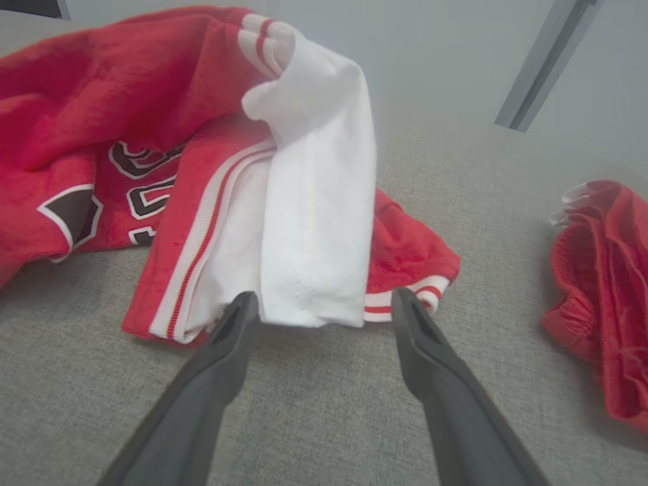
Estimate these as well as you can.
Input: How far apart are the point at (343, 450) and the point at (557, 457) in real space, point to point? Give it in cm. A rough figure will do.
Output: 9 cm
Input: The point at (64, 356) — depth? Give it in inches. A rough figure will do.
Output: 5 in
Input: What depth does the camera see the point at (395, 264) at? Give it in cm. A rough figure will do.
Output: 16 cm
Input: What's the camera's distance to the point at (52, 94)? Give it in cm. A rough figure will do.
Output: 15 cm
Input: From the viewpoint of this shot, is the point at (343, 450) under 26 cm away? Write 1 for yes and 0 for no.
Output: 1
